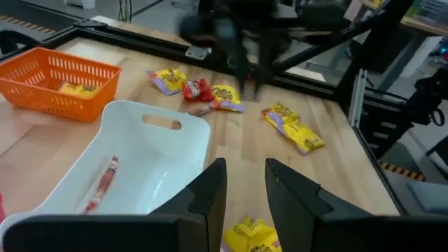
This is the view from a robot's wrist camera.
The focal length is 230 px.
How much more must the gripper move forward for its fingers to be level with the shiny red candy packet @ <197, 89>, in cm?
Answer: 38.1 cm
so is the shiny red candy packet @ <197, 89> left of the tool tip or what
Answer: yep
